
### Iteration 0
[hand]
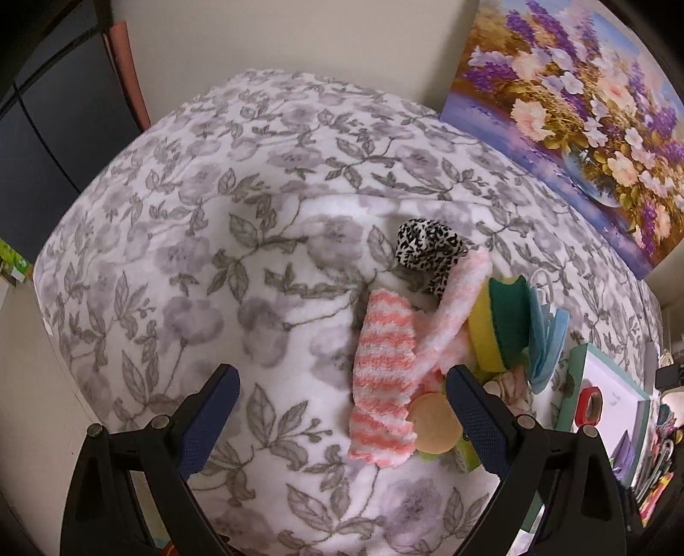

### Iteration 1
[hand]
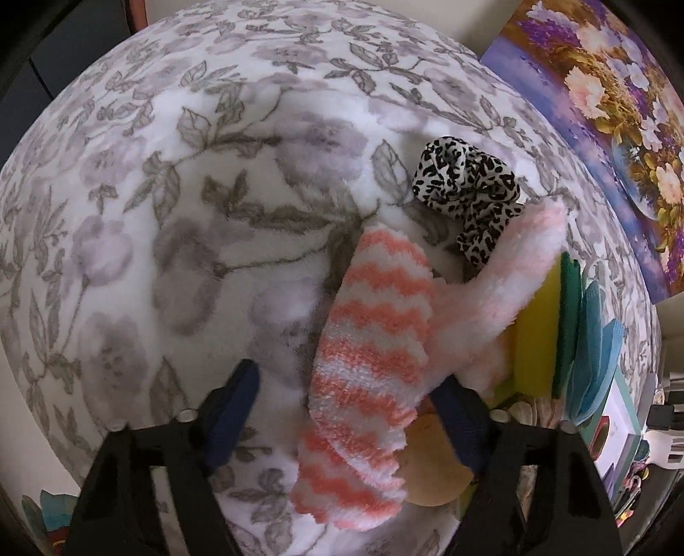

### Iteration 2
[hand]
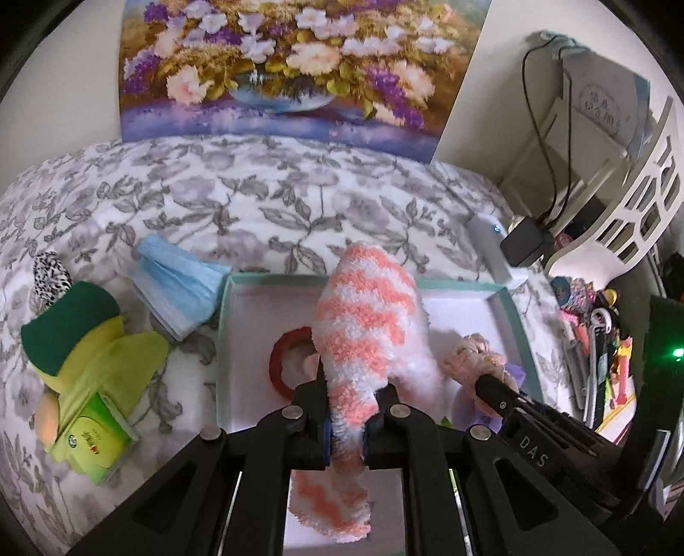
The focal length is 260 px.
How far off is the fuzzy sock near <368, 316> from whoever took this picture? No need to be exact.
Around 105 mm

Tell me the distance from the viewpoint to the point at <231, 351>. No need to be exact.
Around 189 mm

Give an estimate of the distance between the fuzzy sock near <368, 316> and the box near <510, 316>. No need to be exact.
Around 240 mm

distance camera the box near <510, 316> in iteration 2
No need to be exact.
Around 257 mm

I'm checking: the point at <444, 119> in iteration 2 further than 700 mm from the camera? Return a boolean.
False

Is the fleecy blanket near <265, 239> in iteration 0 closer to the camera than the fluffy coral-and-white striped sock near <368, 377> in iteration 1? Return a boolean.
False

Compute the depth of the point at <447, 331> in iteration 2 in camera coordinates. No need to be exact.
Around 248 mm

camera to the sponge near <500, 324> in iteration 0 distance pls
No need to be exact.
Around 176 mm

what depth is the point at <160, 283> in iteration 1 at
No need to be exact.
Around 121 mm

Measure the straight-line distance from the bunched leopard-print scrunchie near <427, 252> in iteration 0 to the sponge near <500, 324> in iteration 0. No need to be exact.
Around 100 mm

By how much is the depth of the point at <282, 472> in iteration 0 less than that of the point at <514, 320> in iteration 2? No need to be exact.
71 mm

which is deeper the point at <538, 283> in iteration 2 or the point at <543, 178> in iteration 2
The point at <543, 178> in iteration 2

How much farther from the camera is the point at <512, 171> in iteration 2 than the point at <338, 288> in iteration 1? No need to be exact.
356 mm

